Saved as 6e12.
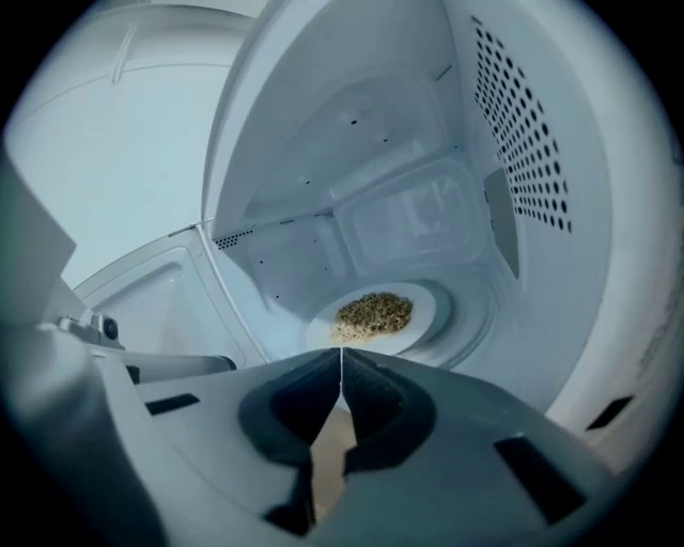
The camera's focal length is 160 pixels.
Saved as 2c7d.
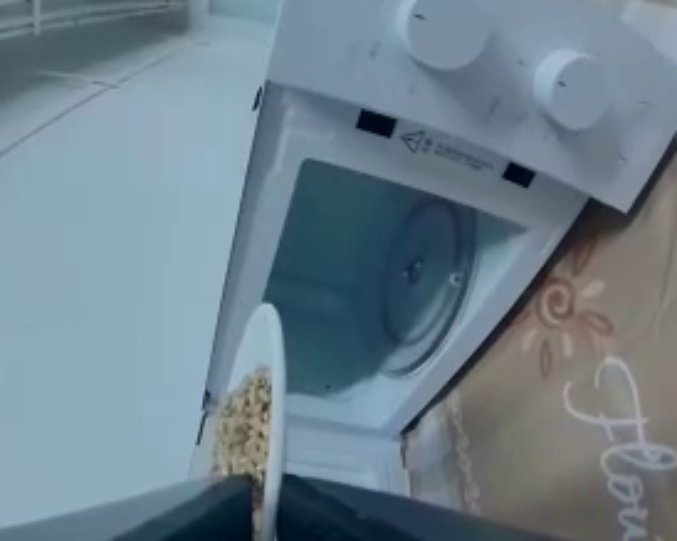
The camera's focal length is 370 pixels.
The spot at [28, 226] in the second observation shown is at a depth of 90.3 cm.
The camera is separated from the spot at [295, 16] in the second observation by 15.1 cm.
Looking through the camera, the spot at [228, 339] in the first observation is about 19.3 cm away.
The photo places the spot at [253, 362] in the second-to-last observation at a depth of 20.8 cm.
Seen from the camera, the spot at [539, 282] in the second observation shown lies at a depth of 31.3 cm.
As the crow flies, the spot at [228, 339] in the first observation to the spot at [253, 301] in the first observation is 6.7 cm.
